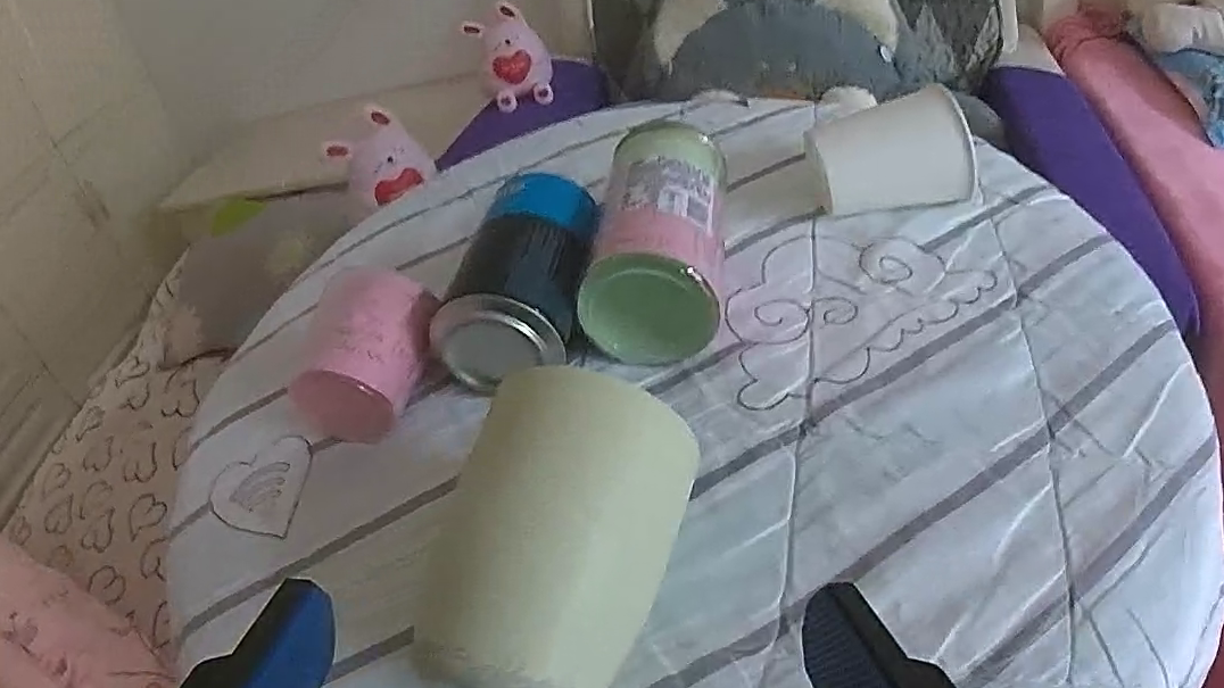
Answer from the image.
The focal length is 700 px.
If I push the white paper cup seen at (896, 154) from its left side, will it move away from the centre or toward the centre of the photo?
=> away from the centre
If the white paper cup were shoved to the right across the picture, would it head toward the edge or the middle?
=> the edge
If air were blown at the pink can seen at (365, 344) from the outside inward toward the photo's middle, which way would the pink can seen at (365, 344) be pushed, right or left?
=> right
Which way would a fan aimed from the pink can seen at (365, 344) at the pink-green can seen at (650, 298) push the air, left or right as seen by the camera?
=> right
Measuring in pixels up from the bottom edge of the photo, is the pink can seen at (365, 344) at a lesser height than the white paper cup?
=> yes
